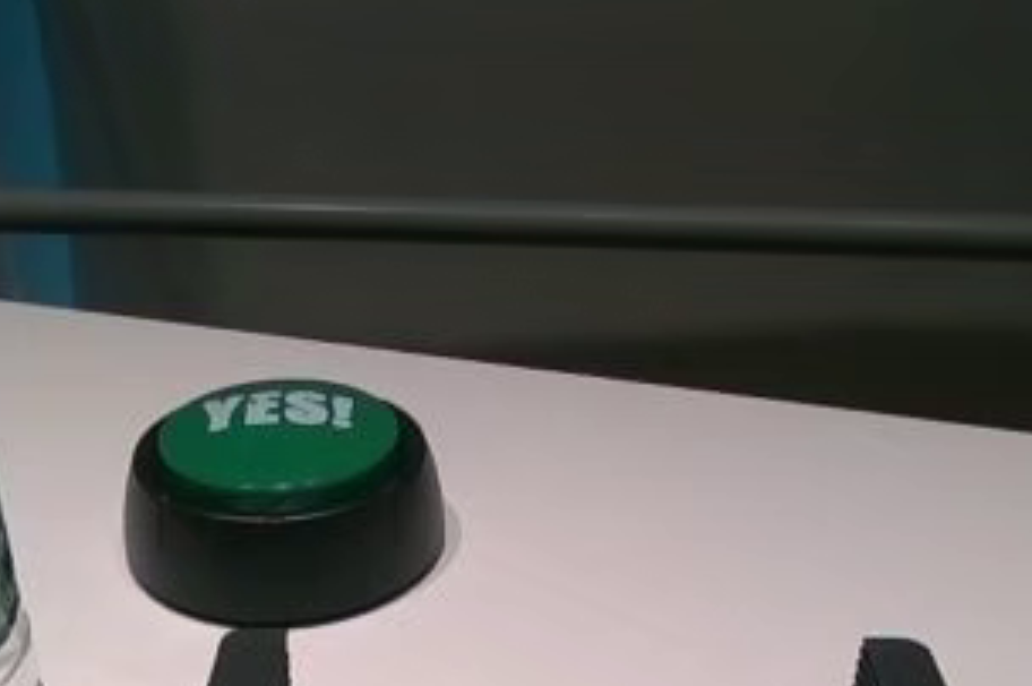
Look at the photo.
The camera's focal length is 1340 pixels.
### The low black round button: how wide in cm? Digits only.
8.1

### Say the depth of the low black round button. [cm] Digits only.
33.3

